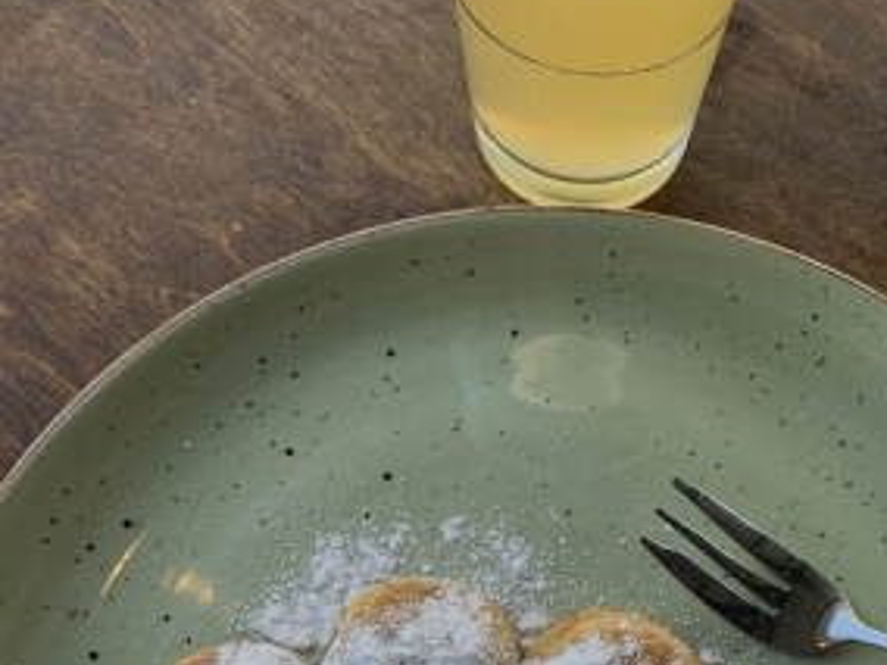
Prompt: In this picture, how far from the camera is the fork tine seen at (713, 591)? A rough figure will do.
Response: 22 inches

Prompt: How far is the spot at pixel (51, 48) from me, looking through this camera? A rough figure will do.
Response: 24 inches

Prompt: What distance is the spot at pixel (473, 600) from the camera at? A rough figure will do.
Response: 21 inches

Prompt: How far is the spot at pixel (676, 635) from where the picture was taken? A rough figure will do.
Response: 22 inches

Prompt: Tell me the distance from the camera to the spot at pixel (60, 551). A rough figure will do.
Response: 22 inches

